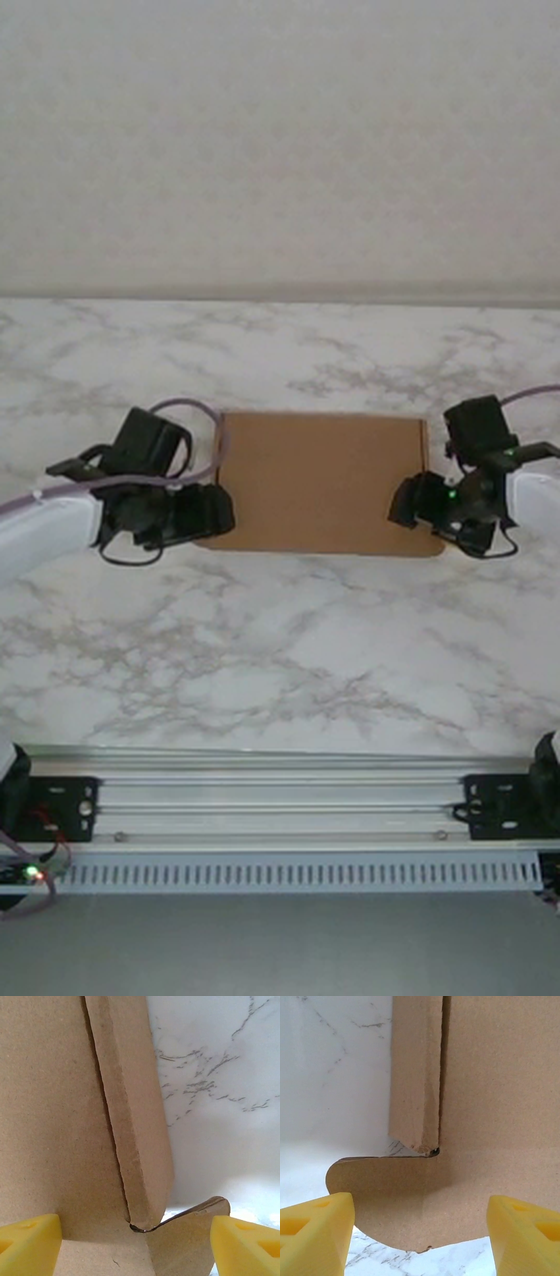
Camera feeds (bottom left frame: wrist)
How far are the fingers' ends from the small curled ear located at <195, 1226>? -> 2.7 centimeters
